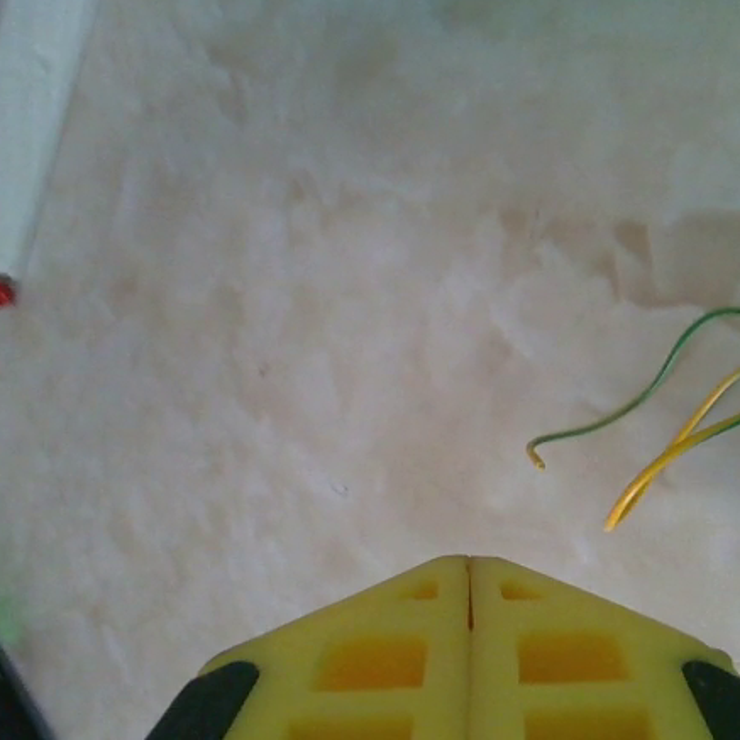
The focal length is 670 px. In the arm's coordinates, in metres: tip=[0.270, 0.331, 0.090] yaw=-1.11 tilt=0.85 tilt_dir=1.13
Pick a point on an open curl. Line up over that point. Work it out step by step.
Open curl: at (691, 432)
Going straight down, the gripper lands at: (659, 538)
Gap right in the picture ≈ 0.010 m
Gap up in the picture ≈ 0.024 m
Picture right, in the arm's axes = (cos(yaw), sin(yaw)) = (cos(-1.11), sin(-1.11)) = (0.445, -0.896)
Picture up, in the arm's axes = (-sin(yaw), cos(yaw)) = (0.896, 0.445)
Move = gap right × picture right + gap up × picture up = 0.010 × (0.445, -0.896) + 0.024 × (0.896, 0.445) = (0.026, 0.002) m
Goal = tip + move = (0.270, 0.331) + (0.026, 0.002) = (0.296, 0.333) m
Length of the move = √(0.026² + 0.002²) = 0.026 m
Lined up before moving (within 0.02 m)? 0.026 ≥ 0.02, so no
